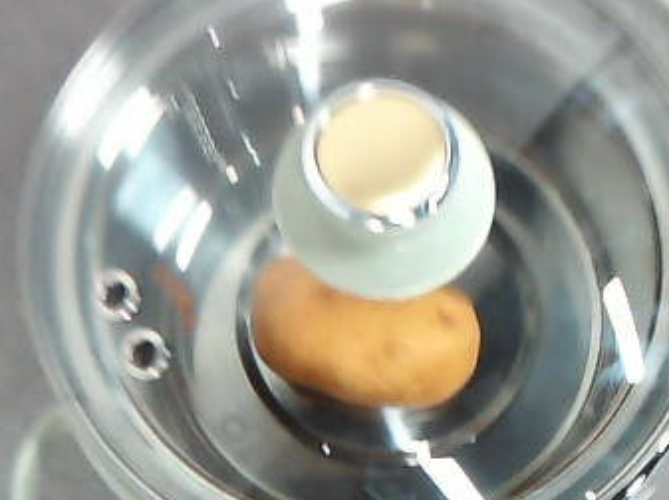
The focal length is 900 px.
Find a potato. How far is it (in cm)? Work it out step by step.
Location: (338, 344)
Opposite edges: (253, 318), (478, 360)
Span in pixels = √((478 − 253)² + (360 − 318)²) = 229 px
Physical span ≈ 9.2 cm
Depth = focal length × physical span / span in pixels = 900 × 9.2 / 229 = 36.2 cm
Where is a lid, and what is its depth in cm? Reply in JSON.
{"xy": [157, 211], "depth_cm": 33.1}
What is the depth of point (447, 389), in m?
0.36
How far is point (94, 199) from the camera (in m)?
0.32
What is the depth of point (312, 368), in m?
0.36
